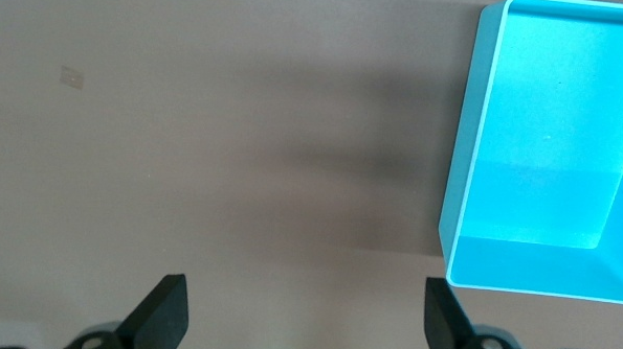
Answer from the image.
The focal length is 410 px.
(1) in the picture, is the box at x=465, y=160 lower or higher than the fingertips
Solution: The box at x=465, y=160 is higher in the picture.
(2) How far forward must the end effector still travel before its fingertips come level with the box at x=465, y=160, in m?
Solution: It's 0.29 m.
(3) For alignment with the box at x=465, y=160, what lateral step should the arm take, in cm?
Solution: 16 cm right, more or less.
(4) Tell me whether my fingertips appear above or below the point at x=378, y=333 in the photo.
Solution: In the photo, the fingertips are above the point at x=378, y=333.
